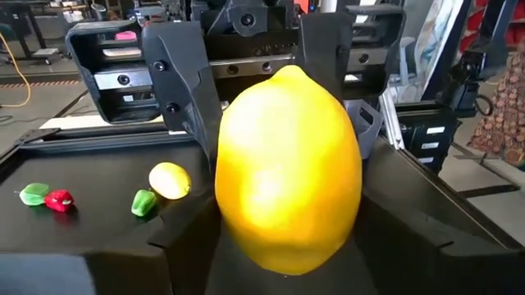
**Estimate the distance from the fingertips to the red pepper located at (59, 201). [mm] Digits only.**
399

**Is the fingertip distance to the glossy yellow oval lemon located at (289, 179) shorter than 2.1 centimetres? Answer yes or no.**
No

